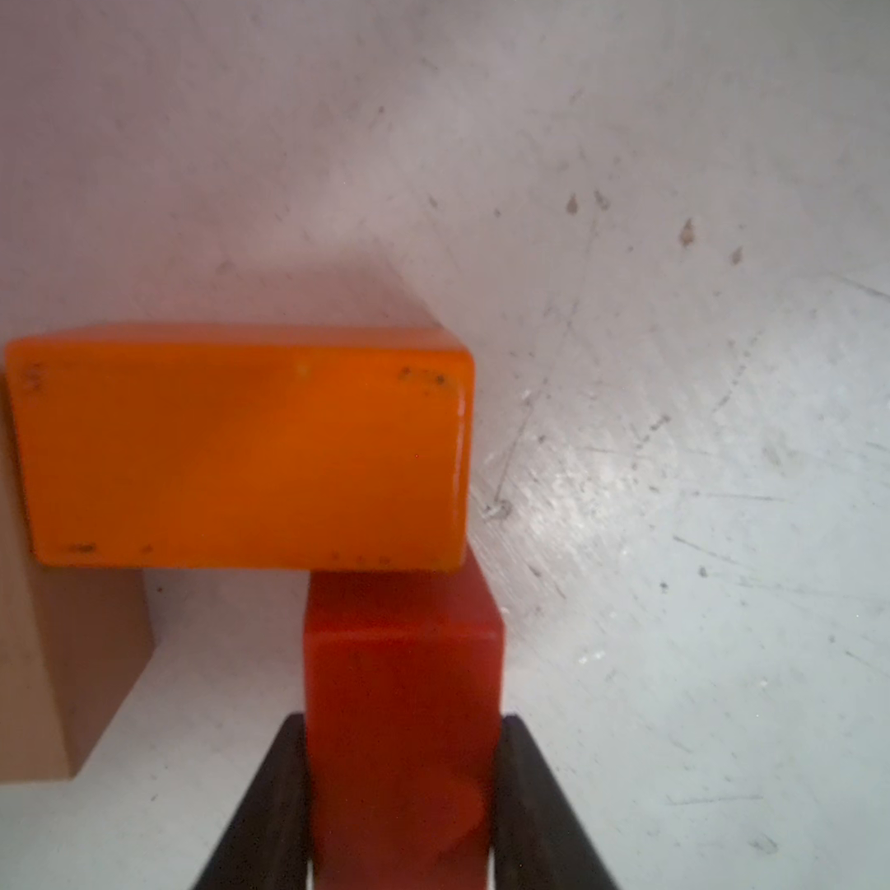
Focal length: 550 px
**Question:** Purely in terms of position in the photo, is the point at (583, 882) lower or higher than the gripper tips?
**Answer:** lower

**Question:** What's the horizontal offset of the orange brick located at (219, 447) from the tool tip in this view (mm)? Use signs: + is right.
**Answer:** -23

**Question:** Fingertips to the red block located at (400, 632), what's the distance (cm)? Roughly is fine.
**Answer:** 3

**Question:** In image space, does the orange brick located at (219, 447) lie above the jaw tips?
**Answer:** yes

